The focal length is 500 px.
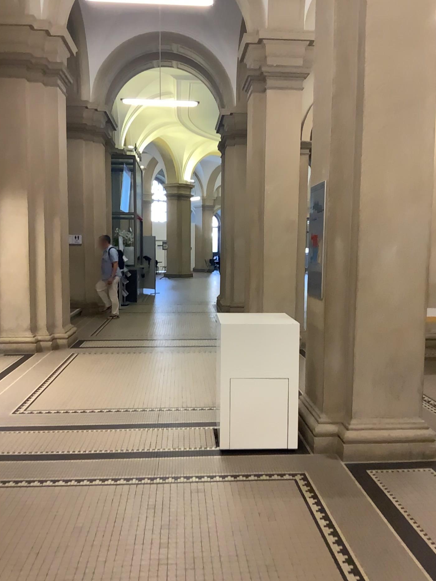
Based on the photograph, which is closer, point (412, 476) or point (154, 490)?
point (154, 490)

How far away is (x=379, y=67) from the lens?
352 cm

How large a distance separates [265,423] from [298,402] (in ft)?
1.49

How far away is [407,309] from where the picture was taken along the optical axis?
3672mm

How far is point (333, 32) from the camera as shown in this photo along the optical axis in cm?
365

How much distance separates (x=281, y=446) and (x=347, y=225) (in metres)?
1.72

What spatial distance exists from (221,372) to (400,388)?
1360 millimetres

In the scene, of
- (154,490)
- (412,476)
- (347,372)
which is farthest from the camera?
(347,372)

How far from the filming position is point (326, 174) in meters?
3.74

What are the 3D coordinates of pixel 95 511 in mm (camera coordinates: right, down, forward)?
(-716, 1298, 2919)

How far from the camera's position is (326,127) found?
147 inches

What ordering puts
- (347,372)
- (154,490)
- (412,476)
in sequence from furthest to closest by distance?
(347,372) → (412,476) → (154,490)

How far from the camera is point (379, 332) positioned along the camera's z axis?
12.1 ft

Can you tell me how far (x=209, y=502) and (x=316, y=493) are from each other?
691 millimetres

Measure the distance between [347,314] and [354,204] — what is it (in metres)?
0.81

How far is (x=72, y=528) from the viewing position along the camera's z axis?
2.75 meters

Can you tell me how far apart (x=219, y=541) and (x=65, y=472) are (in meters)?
1.32

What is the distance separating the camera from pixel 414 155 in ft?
11.7

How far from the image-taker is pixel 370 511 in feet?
9.64

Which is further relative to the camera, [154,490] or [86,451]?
[86,451]

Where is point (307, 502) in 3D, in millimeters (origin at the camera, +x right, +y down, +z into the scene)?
(550, 1299, 3049)

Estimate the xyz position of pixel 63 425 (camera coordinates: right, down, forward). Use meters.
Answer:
(-1.33, 1.16, 4.26)
